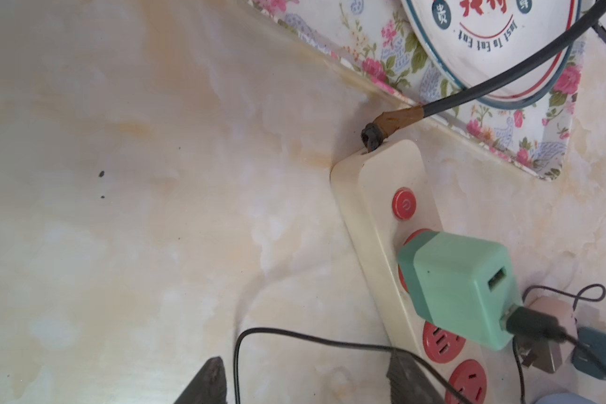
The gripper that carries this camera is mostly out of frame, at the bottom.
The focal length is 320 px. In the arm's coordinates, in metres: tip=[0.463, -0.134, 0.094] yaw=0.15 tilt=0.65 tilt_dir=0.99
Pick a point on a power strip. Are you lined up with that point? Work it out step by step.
Power strip: pixel (374, 231)
Going straight down, the gripper lands at: (236, 303)
Offset right in the picture ~ 0.069 m
Offset up in the picture ~ 0.034 m
Picture right, in the arm's axes = (cos(yaw), sin(yaw)) = (cos(0.15), sin(0.15)) = (0.989, 0.149)
Picture up, in the arm's axes = (-sin(yaw), cos(yaw)) = (-0.149, 0.989)
Move = offset right * picture right + offset up * picture up = 0.069 * (0.989, 0.149) + 0.034 * (-0.149, 0.989) = (0.063, 0.044) m
New position = tip + move = (0.463, -0.134) + (0.063, 0.044) = (0.526, -0.090) m
Distance to move = sqrt(0.063**2 + 0.044**2) = 0.077 m
Lined up (within 0.02 m)? 0.077 >= 0.02, so no
